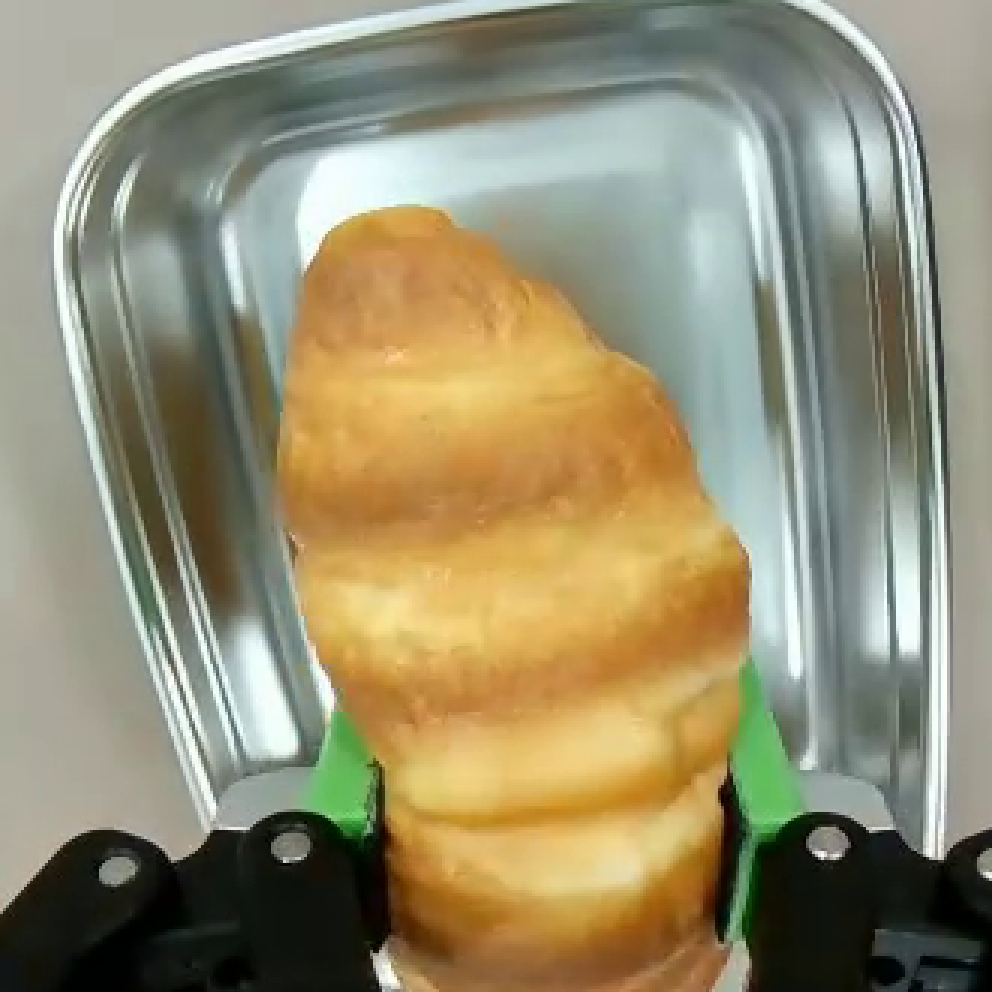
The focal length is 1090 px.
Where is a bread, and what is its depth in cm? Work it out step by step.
Position in the image: (518, 563)
Edges: (336, 692), (746, 584)
Apparent span = √((746 - 336)² + (692 - 584)²) = 424 px
True span ≈ 4.5 cm
Distance = focal length · true span / apparent span = 1090 · 4.5 / 424 = 11.6 cm
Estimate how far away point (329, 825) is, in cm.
10.4
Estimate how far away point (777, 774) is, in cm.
11.5
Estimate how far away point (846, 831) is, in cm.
10.1
